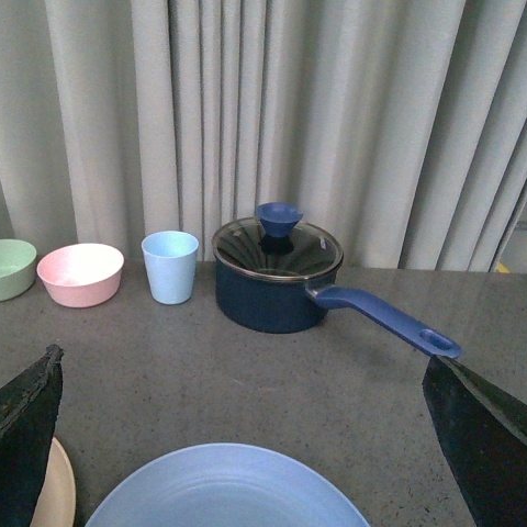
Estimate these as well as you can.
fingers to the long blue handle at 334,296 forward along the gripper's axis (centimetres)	33.2
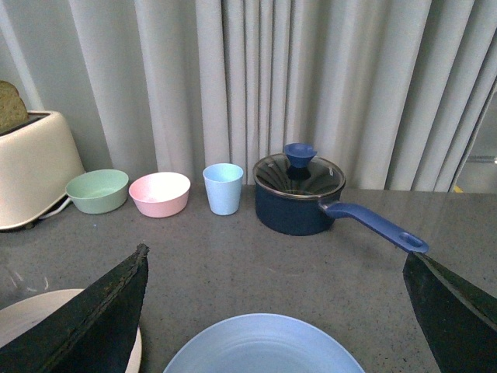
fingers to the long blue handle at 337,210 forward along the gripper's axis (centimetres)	33.7
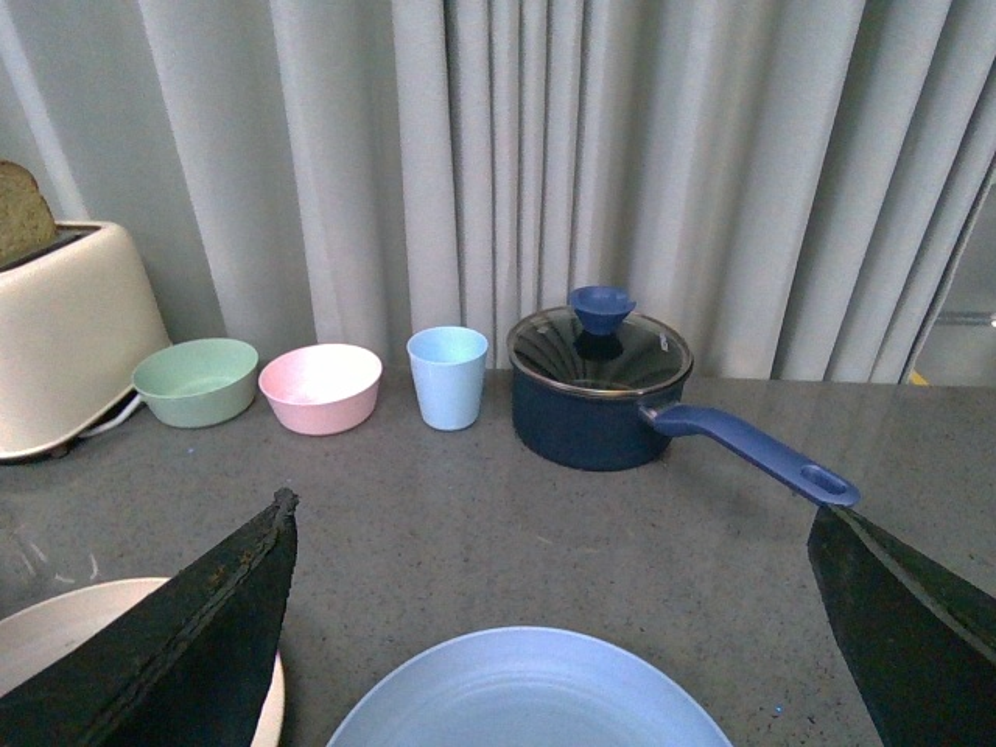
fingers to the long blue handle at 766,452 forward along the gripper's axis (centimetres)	27.6
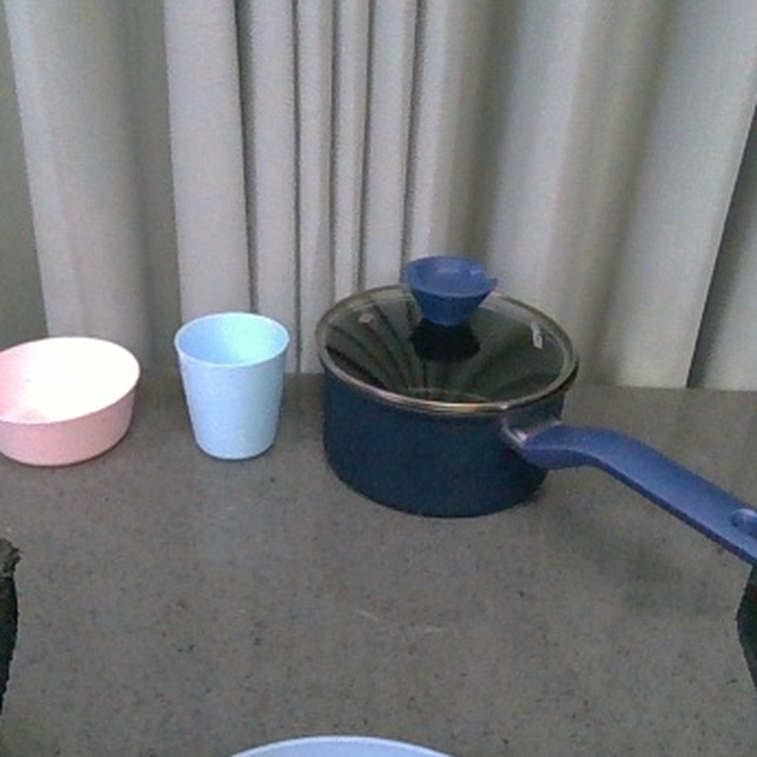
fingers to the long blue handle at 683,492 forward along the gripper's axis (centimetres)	27.3
